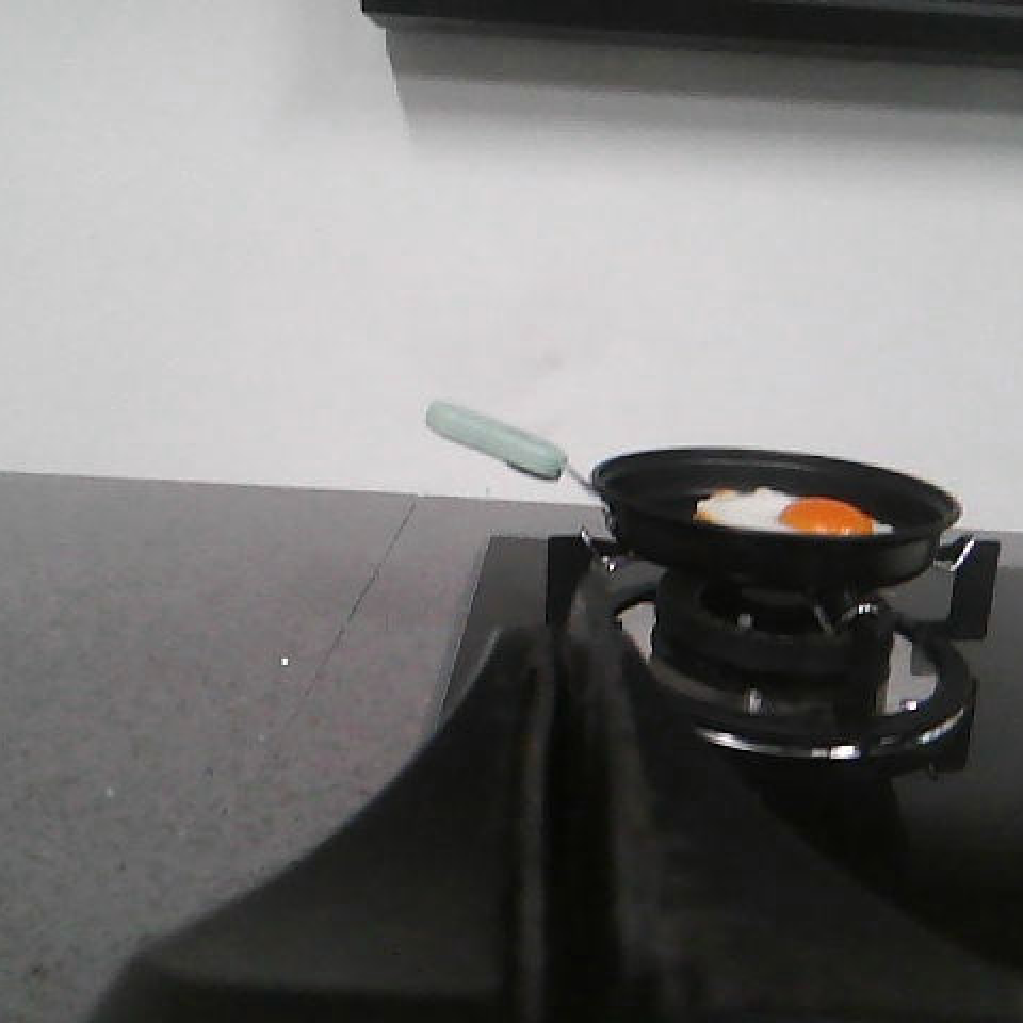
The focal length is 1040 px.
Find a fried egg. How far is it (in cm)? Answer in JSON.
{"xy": [764, 510], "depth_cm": 48.6}
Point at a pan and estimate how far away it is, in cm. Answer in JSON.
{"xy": [738, 555], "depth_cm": 40.1}
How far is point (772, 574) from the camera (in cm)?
40.0
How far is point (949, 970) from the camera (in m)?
0.056
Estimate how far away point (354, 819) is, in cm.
7.5
